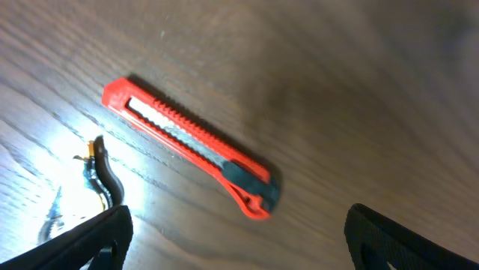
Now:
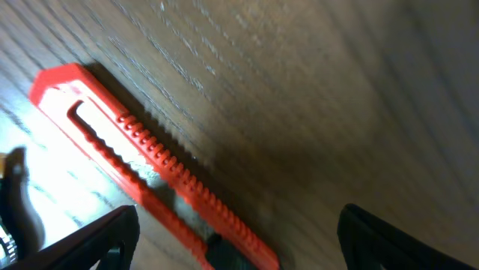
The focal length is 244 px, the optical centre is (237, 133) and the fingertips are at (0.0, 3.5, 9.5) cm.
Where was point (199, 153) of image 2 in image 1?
[203, 114]
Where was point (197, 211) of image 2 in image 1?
[210, 148]
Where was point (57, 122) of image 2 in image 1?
[119, 113]
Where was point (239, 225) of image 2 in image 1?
[237, 152]
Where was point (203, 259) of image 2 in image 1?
[221, 178]
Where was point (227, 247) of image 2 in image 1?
[233, 166]
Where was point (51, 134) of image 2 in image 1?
[114, 123]
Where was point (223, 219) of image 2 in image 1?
[226, 149]
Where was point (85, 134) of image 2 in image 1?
[136, 116]
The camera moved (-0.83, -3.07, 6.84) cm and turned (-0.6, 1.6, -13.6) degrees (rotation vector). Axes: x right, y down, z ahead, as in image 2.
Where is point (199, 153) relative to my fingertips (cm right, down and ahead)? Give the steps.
Same point in image 1: (203, 114)
Lens distortion: small
Without the rotation = (203, 114) rotated by (0.6, -1.6, 13.6) degrees = (202, 103)
Disparity in y = 103 - 153 = -50 px
Pixels from centre = 103 - 133 = -30 px
Depth = (focal length · move down - pixels from centre · move ahead) / disparity = (244 · (-3.07) - (-30) · 6.84) / (-50) = (-749.08 - (-205.2)) / (-50) = -543.88 / (-50) = 10.9 cm
Right of the camera = (x - centre x) · depth / focal length = (199 - 237) · 10.9 / 244 = -1.7 cm
Down from the camera = (y - centre y) · depth / focal length = (153 - 133) · 10.9 / 244 = 0.9 cm
From the fingertips = (right, down, depth) - fingertips = (-1.7, 0.9, 10.9) - (0.0, 3.5, 9.5) = (-1.7, -2.6, 1.4) cm
Between the fingers? no
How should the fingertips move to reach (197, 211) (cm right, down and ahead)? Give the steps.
Same point in image 1: (210, 148)
Lens distortion: small
Without the rotation = (210, 148) rotated by (0.6, -1.6, 13.6) degrees = (201, 138)
Disparity in y = 138 - 211 = -73 px
Pixels from centre = 138 - 133 = 5 px
Depth = (focal length · move down - pixels from centre · move ahead) / disparity = (244 · (-3.07) - 5 · 6.84) / (-73) = (-749.08 - 34.2) / (-73) = -783.28 / (-73) = 10.7 cm
Right of the camera = (x - centre x) · depth / focal length = (197 - 237) · 10.7 / 244 = -1.8 cm
Down from the camera = (y - centre y) · depth / focal length = (211 - 133) · 10.7 / 244 = 3.4 cm
From the fingertips = (right, down, depth) - fingertips = (-1.8, 3.4, 10.7) - (0.0, 3.5, 9.5) = (-1.8, -0.1, 1.2) cm
Between the fingers? maybe
